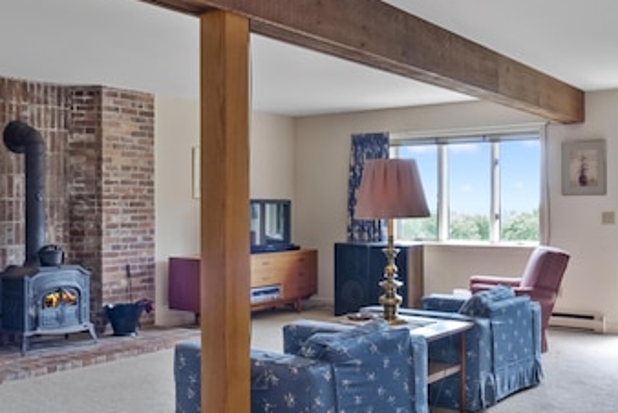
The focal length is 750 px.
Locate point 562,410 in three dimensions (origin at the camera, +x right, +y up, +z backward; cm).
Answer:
(147, -119, -433)

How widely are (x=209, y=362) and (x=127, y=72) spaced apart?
3.61 meters

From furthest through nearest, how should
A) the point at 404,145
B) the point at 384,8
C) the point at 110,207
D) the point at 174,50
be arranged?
the point at 404,145 > the point at 110,207 > the point at 174,50 > the point at 384,8

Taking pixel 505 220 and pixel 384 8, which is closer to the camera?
pixel 384 8

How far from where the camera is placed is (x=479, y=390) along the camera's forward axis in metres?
4.30

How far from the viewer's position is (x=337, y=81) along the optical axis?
6.48m

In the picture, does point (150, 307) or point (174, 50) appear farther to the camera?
point (150, 307)

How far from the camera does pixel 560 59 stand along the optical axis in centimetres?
557

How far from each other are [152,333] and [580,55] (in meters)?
4.24

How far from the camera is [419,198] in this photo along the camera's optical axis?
4.17 metres

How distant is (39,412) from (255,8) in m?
2.70

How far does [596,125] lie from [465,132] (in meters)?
1.32

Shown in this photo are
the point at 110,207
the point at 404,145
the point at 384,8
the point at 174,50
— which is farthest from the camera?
the point at 404,145

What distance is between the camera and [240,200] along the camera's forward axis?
10.2 ft

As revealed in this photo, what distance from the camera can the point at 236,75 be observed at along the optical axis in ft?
10.2

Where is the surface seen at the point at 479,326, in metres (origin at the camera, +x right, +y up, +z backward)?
(0.98, -0.69, -4.31)

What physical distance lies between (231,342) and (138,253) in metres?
4.25

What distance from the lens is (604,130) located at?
22.9 feet

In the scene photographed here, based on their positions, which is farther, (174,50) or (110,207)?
(110,207)

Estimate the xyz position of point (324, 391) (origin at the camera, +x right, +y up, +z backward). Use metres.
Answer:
(0.06, -0.77, -3.12)

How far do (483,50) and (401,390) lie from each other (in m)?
2.63

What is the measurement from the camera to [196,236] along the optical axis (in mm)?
7754

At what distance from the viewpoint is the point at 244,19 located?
3.16m
